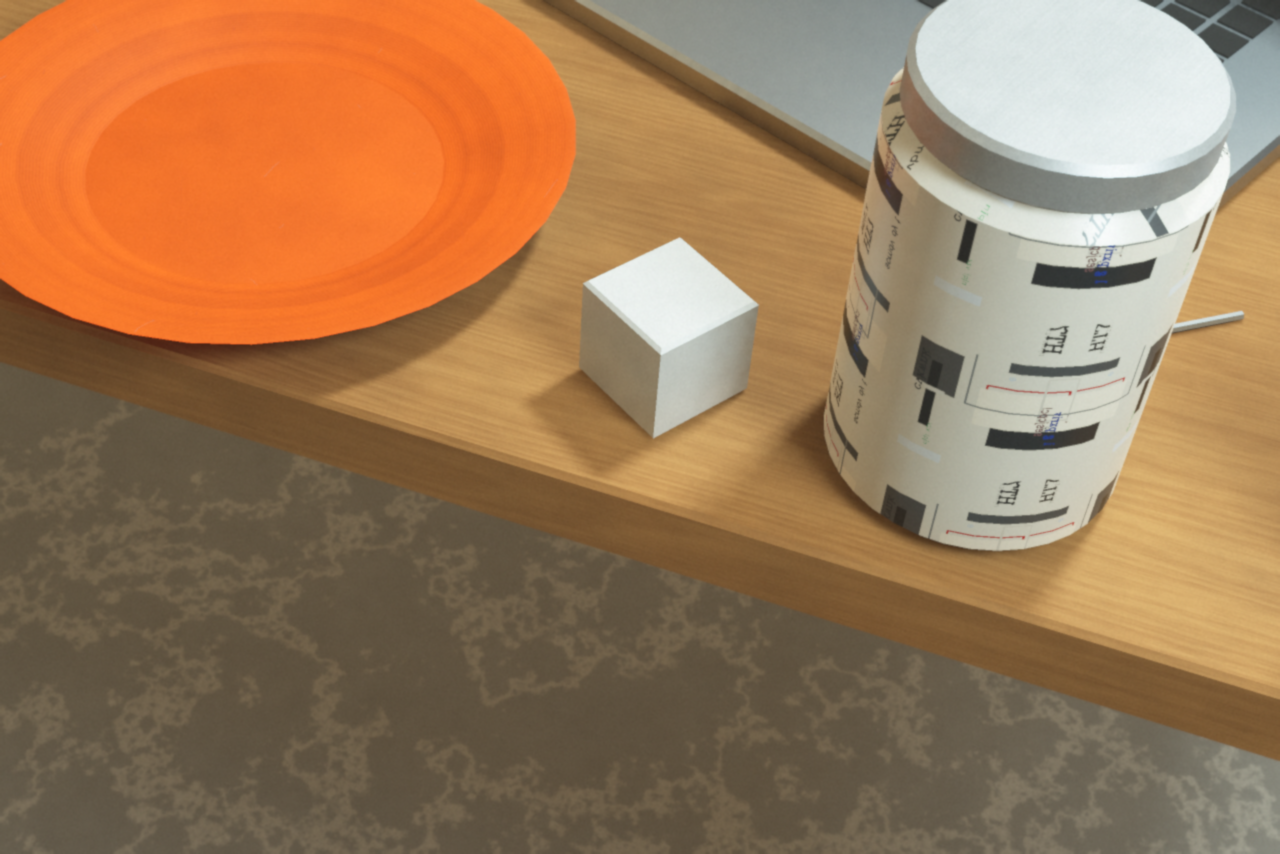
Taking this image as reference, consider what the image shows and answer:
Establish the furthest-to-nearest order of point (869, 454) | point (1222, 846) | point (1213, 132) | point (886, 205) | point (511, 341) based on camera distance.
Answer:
point (1222, 846) > point (511, 341) > point (869, 454) > point (886, 205) > point (1213, 132)

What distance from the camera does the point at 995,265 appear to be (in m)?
0.451

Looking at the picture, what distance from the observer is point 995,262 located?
450 mm

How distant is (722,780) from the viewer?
1519 millimetres

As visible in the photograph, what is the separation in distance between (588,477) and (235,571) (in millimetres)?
1160

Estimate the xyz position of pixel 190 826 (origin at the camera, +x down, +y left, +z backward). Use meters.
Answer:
(0.320, 0.360, -1.461)

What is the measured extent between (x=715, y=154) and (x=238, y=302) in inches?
7.21

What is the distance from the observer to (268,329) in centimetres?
55.1

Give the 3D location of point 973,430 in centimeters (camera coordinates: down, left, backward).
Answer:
(0.1, -9.0, -49.0)

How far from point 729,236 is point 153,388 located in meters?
0.197

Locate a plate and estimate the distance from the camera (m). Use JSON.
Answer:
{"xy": [270, 161], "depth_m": 0.629}

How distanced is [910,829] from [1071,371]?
1.087 meters

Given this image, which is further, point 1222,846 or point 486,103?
point 1222,846

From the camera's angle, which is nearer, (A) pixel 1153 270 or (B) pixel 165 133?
(A) pixel 1153 270

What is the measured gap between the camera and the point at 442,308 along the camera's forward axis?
1.932ft

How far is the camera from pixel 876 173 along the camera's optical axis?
477mm

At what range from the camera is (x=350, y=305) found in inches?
22.25

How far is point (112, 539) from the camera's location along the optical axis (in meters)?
1.659
